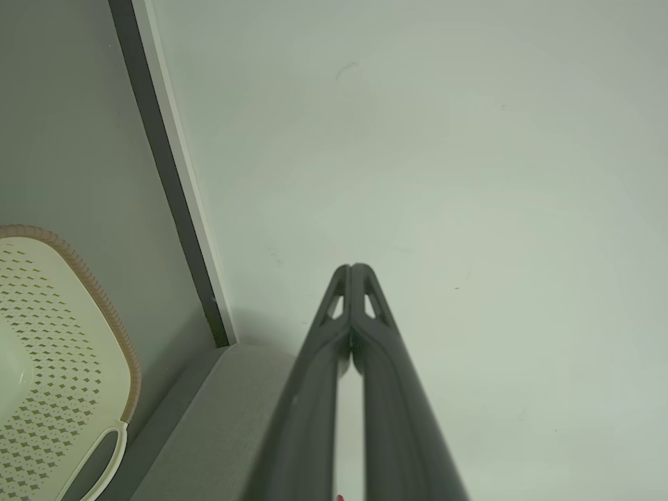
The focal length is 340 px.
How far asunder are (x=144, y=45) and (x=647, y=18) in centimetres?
65.6

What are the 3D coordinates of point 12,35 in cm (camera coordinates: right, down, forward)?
(-37.2, -24.8, 37.2)

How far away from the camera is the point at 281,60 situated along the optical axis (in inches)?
18.40

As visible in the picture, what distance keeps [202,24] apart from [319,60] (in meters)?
0.184

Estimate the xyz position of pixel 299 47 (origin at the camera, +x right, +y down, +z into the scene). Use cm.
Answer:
(-4.7, -27.8, 45.6)

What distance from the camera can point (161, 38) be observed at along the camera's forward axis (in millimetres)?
497

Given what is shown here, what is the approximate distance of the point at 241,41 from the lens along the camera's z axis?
478mm

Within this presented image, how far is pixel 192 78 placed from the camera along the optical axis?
511mm

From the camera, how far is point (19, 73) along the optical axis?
380 millimetres

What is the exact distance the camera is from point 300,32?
453 mm

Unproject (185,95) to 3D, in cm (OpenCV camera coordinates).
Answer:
(-22.9, -23.8, 51.9)

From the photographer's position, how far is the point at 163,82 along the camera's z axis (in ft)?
1.679

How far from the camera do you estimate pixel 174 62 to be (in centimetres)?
51.3

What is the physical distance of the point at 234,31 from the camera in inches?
18.66
